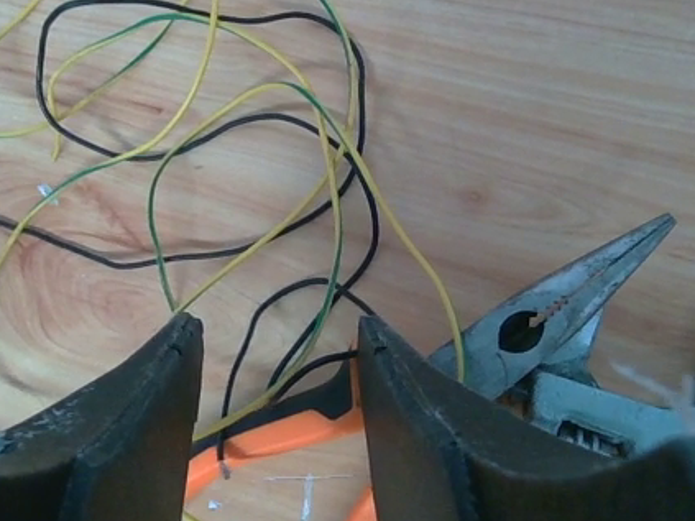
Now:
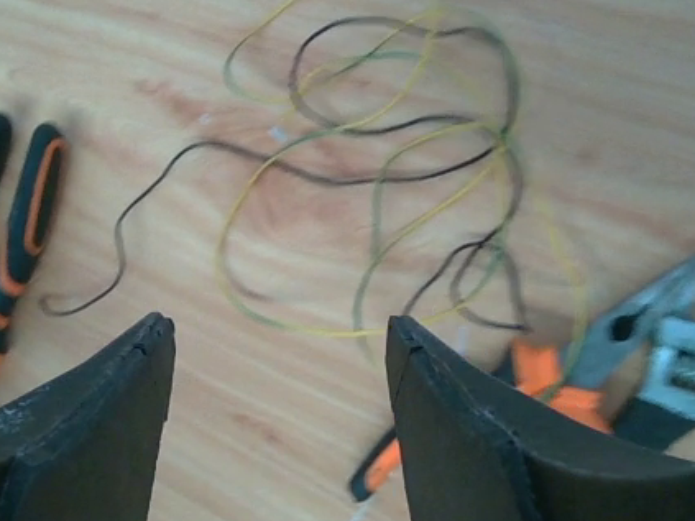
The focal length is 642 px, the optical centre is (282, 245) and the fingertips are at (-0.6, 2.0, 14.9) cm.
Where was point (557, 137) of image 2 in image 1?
[427, 167]
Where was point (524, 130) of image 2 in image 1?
[377, 158]
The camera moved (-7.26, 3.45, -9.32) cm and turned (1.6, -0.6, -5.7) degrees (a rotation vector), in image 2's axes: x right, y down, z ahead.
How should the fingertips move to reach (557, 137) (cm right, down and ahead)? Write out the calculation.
Match in image 1: (427, 167)
Lens distortion: small
With the camera's turn undone = (427, 167) rotated by (-1.6, 0.6, 5.7) degrees = (440, 200)
Disparity in x = 440 - 557 = -117 px
Pixels from centre = 440 - 282 = 158 px
Depth = (focal length * move right - pixels from centre * move ahead) / disparity = (642 * (-7.26) - 158 * (-9.32)) / (-117) = (-4660.92 - (-1472.56)) / (-117) = -3188.36 / (-117) = 27.3 cm
Right of the camera = (x - centre x) * depth / focal length = (557 - 282) * 27.3 / 642 = 11.7 cm
Down from the camera = (y - centre y) * depth / focal length = (137 - 245) * 27.3 / 642 = -4.6 cm
Offset = (right, down, depth) - fingertips = (11.7, -4.6, 27.3) - (-0.6, 2.0, 14.9) = (12.3, -6.6, 12.4) cm
Between the fingers? no
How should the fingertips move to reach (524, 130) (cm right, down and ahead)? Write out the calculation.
Match in image 1: (377, 158)
Lens distortion: small
With the camera's turn undone = (377, 158) rotated by (-1.6, 0.6, 5.7) degrees = (391, 186)
Disparity in x = 391 - 524 = -133 px
Pixels from centre = 391 - 282 = 109 px
Depth = (focal length * move right - pixels from centre * move ahead) / disparity = (642 * (-7.26) - 109 * (-9.32)) / (-133) = (-4660.92 - (-1015.88)) / (-133) = -3645.04 / (-133) = 27.4 cm
Right of the camera = (x - centre x) * depth / focal length = (524 - 282) * 27.4 / 642 = 10.3 cm
Down from the camera = (y - centre y) * depth / focal length = (130 - 245) * 27.4 / 642 = -4.9 cm
Offset = (right, down, depth) - fingertips = (10.3, -4.9, 27.4) - (-0.6, 2.0, 14.9) = (10.9, -6.9, 12.5) cm
Between the fingers? no
